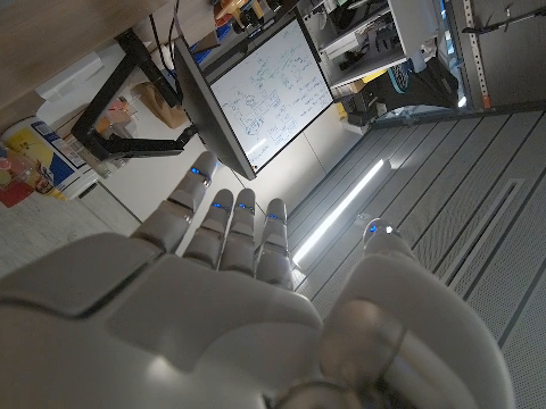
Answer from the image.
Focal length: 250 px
Query: At what distance from the camera does the spot at pixel 420,138 appear?
Result: Roughly 8.1 ft
Query: Tell me the distance between the spot at pixel 403,216 and the spot at pixel 379,88.
Result: Roughly 4.5 ft
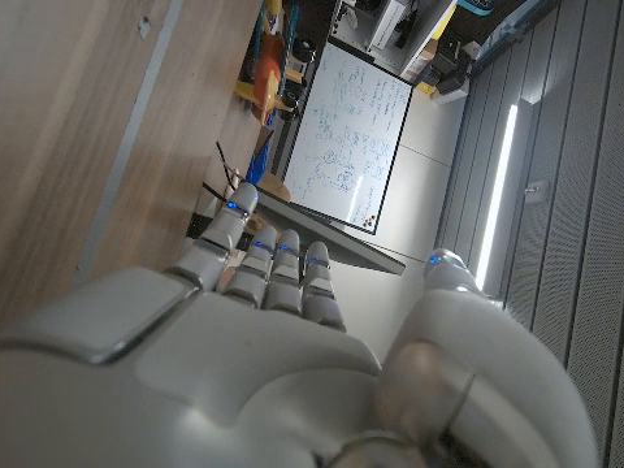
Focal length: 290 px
Query: At what distance from the camera does the spot at pixel 209,144 appear?
Result: Roughly 1.7 ft
Query: Tell me the distance between the spot at pixel 492,117 and the spot at pixel 454,199.
Result: Roughly 2.2 ft
